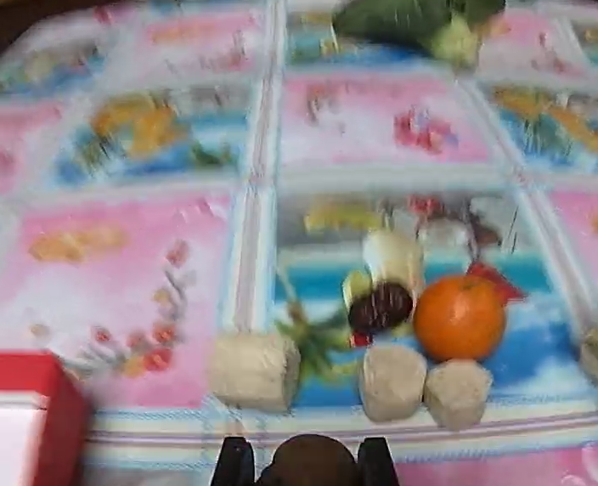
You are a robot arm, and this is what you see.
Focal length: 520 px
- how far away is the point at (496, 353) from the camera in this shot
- About 7.4 in from the camera.
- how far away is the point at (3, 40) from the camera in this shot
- About 45.9 in from the camera.
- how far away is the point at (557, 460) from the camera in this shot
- About 5.9 in from the camera.
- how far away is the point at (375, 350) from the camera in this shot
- About 6.9 in from the camera.
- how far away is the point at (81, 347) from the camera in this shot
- About 7.9 in from the camera.
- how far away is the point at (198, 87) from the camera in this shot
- About 15.0 in from the camera.
